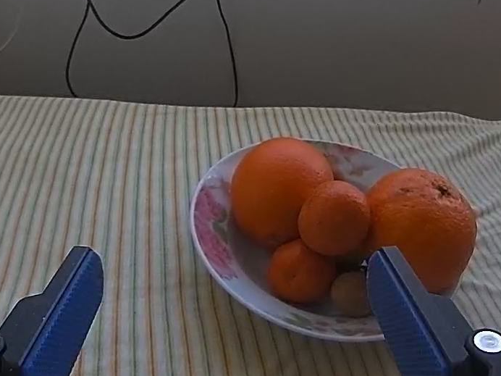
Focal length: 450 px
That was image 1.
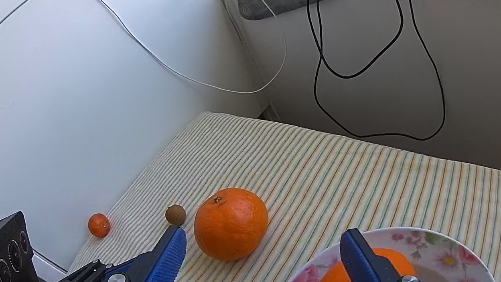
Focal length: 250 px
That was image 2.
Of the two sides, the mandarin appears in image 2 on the left.
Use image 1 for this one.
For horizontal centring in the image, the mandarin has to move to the left.
